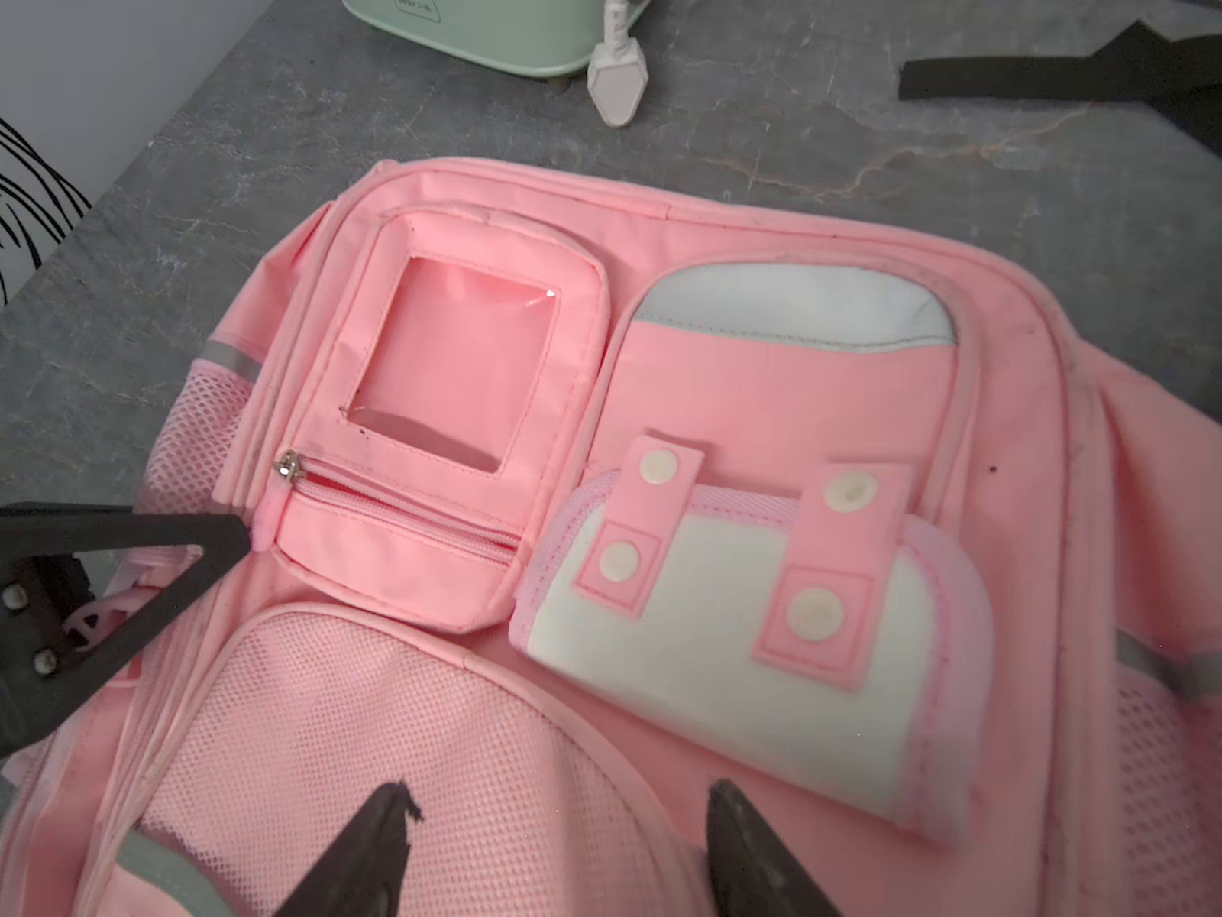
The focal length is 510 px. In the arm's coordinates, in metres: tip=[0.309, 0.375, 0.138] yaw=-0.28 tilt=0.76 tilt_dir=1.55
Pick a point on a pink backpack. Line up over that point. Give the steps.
Pink backpack: at (695, 491)
Going straight down, the gripper lands at: (612, 695)
Error right in the image ~ 0.029 m
Error up in the image ~ 0.059 m
Image right, in the arm's axes = (cos(yaw), sin(yaw)) = (cos(-0.28), sin(-0.28)) = (0.961, -0.276)
Image up, in the arm's axes = (-sin(yaw), cos(yaw)) = (0.276, 0.961)
Move = error right * image right + error up * image up = 0.029 * (0.961, -0.276) + 0.059 * (0.276, 0.961) = (0.044, 0.049) m
New position = tip + move = (0.309, 0.375) + (0.044, 0.049) = (0.353, 0.424) m
Length of the move = sqrt(0.044**2 + 0.049**2) = 0.066 m
Lined up before the move (within 0.02 m)? 0.066 >= 0.02, so no
